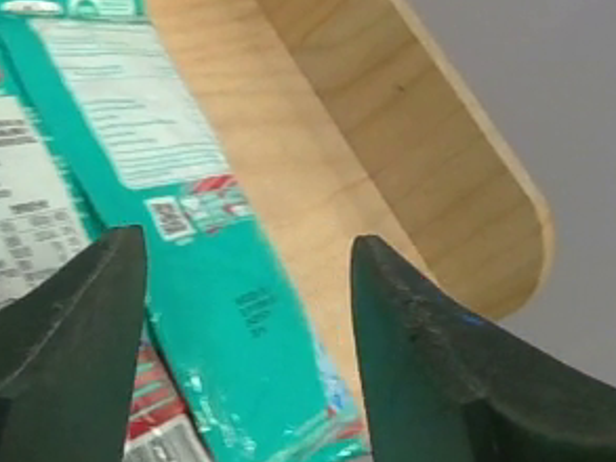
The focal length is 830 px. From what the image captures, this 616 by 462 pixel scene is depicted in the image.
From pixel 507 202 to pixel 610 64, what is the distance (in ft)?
0.719

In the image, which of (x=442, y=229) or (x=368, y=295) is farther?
(x=442, y=229)

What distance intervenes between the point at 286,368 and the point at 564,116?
35.4 centimetres

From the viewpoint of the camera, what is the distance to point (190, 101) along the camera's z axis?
0.246 m

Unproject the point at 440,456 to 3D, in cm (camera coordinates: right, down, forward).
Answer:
(1.3, 2.2, 8.6)

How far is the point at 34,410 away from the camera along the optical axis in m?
0.082

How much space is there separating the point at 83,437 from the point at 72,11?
0.511ft

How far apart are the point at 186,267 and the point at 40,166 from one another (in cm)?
4.4

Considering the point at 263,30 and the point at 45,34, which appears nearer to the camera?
the point at 45,34

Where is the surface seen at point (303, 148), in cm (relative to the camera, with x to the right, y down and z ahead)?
(-0.2, -3.3, 32.0)

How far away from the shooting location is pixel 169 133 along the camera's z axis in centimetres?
22.8

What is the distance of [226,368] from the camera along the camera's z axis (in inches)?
7.91

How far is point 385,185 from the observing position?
34.2 centimetres

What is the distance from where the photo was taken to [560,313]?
0.560 meters

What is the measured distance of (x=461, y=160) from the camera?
0.324 m

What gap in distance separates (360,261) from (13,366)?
0.070 metres

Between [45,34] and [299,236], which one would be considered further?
[299,236]

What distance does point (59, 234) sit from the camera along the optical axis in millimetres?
181

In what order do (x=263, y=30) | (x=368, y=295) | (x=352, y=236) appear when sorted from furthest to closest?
(x=263, y=30), (x=352, y=236), (x=368, y=295)

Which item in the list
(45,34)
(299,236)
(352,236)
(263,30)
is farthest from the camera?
(263,30)

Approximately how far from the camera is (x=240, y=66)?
1.042 feet

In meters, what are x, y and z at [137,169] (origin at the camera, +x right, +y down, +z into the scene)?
(-0.044, -0.016, 0.210)

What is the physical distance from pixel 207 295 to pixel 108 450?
87 millimetres
